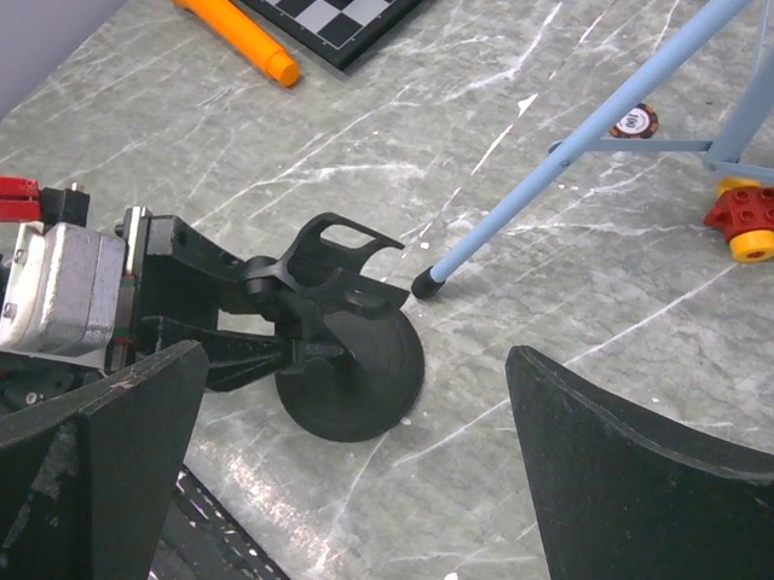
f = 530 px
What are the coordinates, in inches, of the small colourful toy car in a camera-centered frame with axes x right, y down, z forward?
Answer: 10.6, -2.0, 14.0
